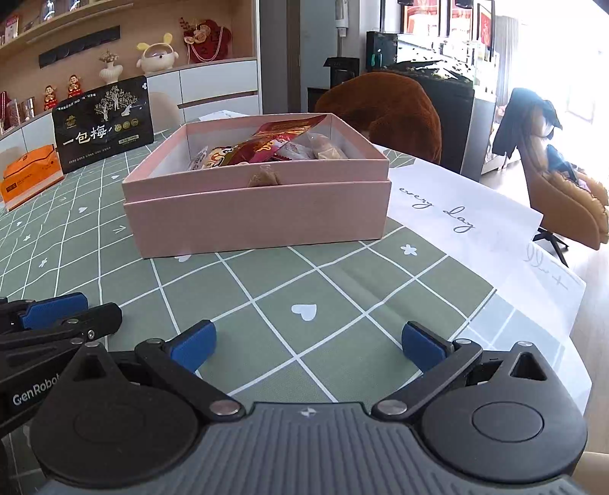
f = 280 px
Looking through the camera, the spot at (416,58) is about 171.9 centimeters away.
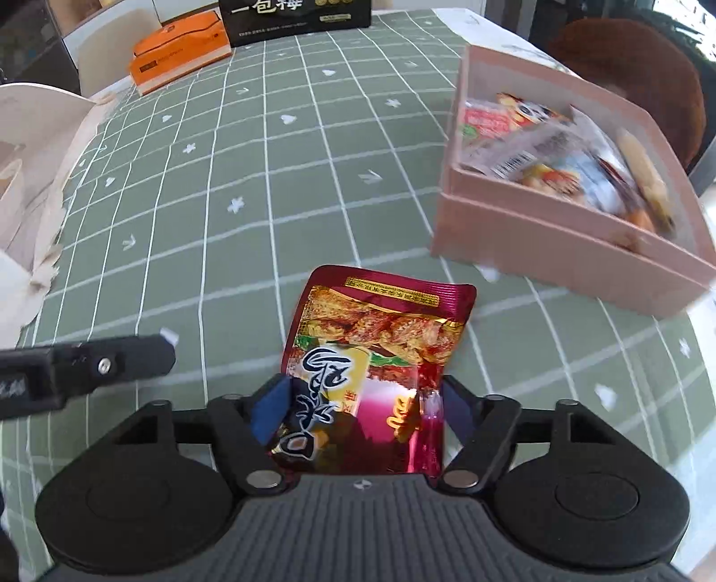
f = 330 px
Looking through the camera, the spot at (230,56) is about 37.2 centimeters away.
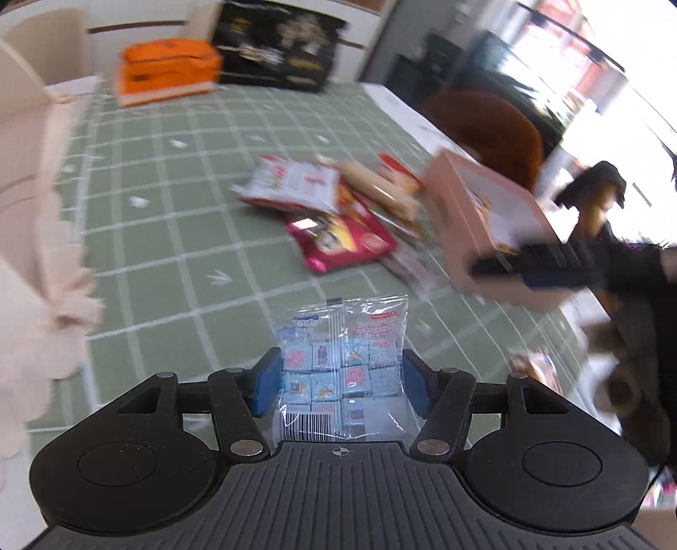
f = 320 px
Looking through the camera, the spot at (431,438) is about 6.3 centimeters away.
